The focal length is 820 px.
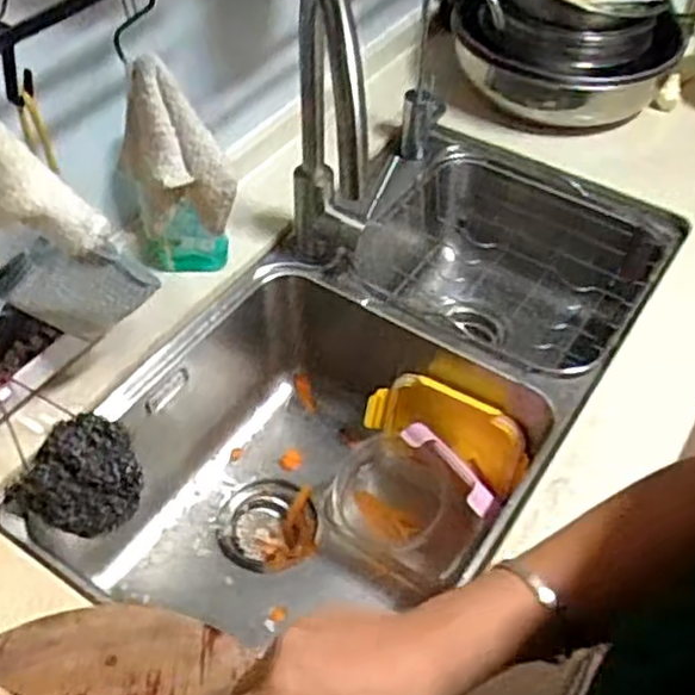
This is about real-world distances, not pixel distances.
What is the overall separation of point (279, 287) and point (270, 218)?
8.0 cm

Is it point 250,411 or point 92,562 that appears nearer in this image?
point 92,562

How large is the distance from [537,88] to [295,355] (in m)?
0.443

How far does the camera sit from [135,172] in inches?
25.08

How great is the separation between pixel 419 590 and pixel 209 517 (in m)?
0.246

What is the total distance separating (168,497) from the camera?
92.0 cm

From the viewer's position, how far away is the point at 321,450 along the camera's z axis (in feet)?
3.192

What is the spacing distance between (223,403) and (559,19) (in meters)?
0.602

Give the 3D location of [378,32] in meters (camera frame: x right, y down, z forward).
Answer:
(0.042, -0.423, 1.088)

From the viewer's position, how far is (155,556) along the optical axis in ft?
2.920

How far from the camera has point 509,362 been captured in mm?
834

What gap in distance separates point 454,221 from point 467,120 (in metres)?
0.130

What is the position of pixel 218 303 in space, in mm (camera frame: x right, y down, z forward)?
(-138, -47, 871)

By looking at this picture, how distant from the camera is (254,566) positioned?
2.926 feet

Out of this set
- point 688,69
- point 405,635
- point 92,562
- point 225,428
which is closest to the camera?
point 405,635

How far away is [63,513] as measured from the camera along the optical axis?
70.2 cm

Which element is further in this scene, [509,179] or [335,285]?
[509,179]

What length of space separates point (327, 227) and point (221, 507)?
0.337m

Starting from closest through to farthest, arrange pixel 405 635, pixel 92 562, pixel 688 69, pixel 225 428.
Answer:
pixel 405 635 → pixel 92 562 → pixel 225 428 → pixel 688 69

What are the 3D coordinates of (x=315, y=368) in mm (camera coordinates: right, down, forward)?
(-40, 27, 1025)

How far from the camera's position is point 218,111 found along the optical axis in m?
0.908

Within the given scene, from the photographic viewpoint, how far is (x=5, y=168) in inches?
18.99

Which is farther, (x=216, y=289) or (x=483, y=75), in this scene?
(x=483, y=75)
